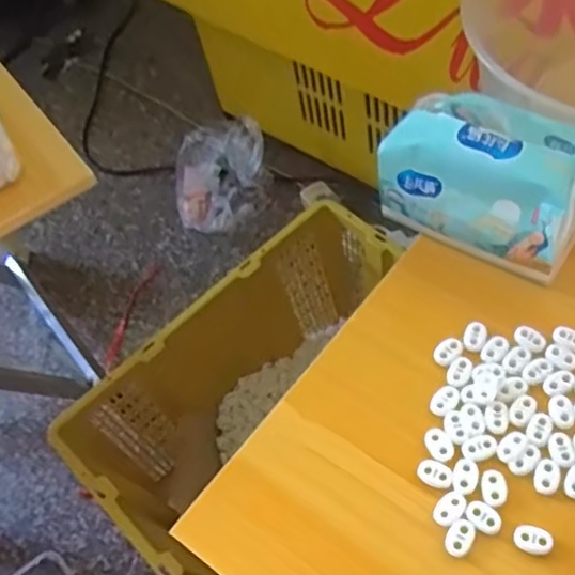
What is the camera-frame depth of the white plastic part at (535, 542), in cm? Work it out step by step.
Edges: (512, 540), (553, 540)
Physical size across the view ~ 2.4 cm
Apparent size = 553 - 512 = 41 px
Focal length ~ 650 px
Depth = focal length * physical size / apparent size = 650 * 2.4 / 41 = 38.0 cm
